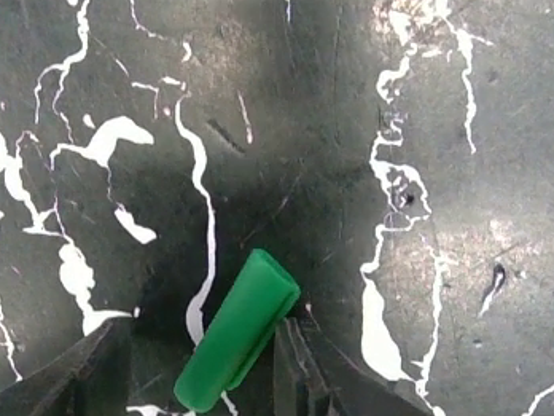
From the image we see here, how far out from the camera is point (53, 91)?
5.49 inches

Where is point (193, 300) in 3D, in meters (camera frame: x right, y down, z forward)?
(-0.020, 0.022, 0.150)

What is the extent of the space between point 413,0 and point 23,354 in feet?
0.41

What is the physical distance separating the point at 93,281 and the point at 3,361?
3.4 cm

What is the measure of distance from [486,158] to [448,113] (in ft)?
0.04

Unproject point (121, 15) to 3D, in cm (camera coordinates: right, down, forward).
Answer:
(-3.3, -4.1, 13.5)

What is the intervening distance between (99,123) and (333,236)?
0.06 meters

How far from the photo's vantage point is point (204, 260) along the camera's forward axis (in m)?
0.15

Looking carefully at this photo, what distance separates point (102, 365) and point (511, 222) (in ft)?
0.31

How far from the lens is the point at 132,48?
13.7 cm

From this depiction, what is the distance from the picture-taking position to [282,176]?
5.59 inches

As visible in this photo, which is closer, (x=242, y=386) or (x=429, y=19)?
(x=429, y=19)

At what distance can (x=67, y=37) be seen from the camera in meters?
0.14

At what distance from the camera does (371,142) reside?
14.0 cm

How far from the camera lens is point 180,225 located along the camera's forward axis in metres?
0.14

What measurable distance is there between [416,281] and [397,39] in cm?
5.4

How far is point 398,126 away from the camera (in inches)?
5.47

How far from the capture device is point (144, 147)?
0.14 metres

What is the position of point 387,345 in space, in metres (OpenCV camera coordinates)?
(0.026, 0.033, 0.151)
